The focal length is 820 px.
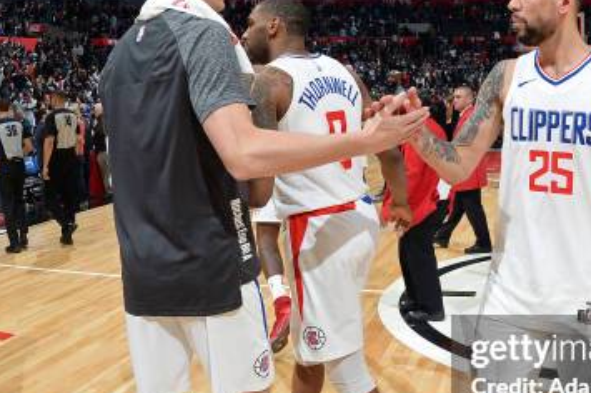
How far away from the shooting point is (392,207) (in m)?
3.10

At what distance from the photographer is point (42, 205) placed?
11.2 m

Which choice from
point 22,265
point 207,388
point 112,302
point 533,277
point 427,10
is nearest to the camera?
point 533,277

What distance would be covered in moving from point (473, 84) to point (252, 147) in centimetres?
2988

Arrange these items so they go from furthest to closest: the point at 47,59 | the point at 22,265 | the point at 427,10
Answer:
the point at 427,10, the point at 47,59, the point at 22,265

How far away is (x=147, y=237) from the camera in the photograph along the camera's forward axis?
2.26 metres

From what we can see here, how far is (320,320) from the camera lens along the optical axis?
9.54 ft

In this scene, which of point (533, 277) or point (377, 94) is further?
point (377, 94)

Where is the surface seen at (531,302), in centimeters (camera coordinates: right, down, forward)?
(74, 33, 253)

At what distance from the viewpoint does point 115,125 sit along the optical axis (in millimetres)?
2287

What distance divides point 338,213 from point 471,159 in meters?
0.53

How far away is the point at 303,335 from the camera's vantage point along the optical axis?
294 cm

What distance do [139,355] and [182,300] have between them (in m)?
0.30

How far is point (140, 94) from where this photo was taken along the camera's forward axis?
2.21 metres

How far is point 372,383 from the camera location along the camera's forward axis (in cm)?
293

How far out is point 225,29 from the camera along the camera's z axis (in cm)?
216

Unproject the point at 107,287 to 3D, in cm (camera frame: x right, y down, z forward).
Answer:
(-152, 74, 676)

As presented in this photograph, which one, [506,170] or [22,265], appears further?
[22,265]

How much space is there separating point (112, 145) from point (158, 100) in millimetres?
225

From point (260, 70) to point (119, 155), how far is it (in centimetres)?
81

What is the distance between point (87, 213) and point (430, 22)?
3009cm

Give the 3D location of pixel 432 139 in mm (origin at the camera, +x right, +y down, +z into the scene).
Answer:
(438, -184, 2631)

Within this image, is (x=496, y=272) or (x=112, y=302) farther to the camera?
(x=112, y=302)
